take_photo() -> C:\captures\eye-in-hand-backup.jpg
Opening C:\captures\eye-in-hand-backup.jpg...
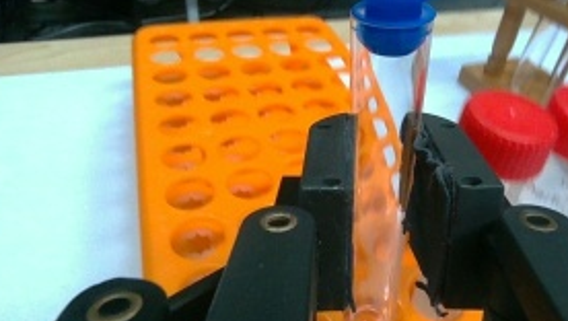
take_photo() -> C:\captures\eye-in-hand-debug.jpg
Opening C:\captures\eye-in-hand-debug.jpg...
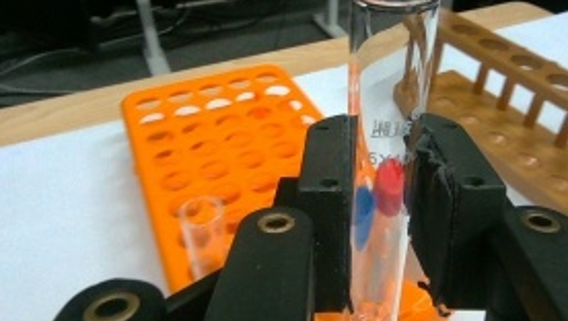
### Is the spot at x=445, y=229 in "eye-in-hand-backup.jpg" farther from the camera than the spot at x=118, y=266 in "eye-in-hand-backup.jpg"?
no

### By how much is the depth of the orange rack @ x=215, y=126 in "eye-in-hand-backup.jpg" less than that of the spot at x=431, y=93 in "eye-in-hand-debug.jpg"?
181 mm

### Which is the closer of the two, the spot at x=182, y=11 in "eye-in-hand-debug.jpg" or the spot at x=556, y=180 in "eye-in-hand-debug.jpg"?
the spot at x=556, y=180 in "eye-in-hand-debug.jpg"

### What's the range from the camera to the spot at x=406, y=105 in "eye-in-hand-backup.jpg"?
approx. 69 mm

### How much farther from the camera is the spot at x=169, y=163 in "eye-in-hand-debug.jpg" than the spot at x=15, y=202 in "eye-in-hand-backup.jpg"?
46 mm

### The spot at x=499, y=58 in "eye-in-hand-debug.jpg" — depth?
approx. 295 mm

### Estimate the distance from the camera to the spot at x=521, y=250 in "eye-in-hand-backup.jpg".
approx. 60 mm

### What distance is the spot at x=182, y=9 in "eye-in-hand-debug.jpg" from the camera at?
approx. 2116 mm

